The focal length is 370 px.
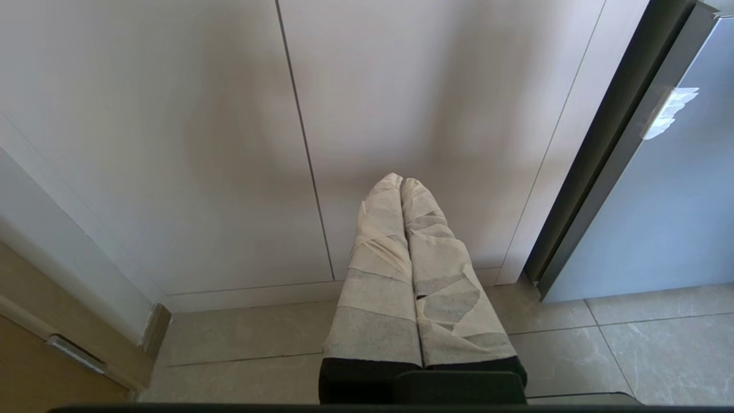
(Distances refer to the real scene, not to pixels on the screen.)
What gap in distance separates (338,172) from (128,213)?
0.415m

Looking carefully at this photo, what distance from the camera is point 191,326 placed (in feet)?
3.391

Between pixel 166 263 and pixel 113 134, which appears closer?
pixel 113 134

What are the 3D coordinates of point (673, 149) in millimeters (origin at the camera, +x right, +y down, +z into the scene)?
(521, -100, 626)

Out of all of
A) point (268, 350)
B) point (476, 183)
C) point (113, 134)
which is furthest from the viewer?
point (268, 350)

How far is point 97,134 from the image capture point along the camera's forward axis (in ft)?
1.938

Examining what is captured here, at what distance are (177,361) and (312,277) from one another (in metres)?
0.417

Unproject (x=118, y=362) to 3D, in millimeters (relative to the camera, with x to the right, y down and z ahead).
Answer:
(-551, 344, 841)

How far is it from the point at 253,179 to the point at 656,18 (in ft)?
2.259

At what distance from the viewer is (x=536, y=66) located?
57.4 centimetres

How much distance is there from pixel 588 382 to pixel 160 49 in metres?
1.112

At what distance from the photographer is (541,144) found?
2.284ft

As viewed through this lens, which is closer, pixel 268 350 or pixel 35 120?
pixel 35 120

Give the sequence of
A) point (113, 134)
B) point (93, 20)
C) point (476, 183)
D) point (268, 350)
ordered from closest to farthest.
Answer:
1. point (93, 20)
2. point (113, 134)
3. point (476, 183)
4. point (268, 350)

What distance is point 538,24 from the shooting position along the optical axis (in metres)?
0.526

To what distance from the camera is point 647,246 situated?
2.773 ft

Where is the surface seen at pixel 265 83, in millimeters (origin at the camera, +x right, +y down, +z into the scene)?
(-145, -184, 553)

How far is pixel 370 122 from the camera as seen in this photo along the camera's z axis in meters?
0.623

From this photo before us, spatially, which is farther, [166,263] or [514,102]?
[166,263]

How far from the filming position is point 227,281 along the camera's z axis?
940mm

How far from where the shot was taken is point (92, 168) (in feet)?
2.091

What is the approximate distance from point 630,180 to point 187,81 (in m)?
0.759

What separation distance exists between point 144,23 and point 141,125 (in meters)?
0.166
